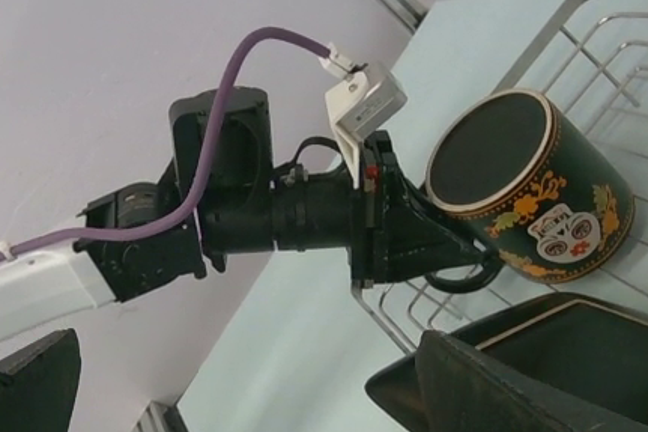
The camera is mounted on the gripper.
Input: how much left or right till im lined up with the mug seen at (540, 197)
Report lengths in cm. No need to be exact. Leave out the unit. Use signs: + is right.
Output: 19
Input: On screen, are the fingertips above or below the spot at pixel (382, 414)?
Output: above
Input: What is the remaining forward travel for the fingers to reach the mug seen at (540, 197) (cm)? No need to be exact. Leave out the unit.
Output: 20
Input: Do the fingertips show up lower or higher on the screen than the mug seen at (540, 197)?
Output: lower
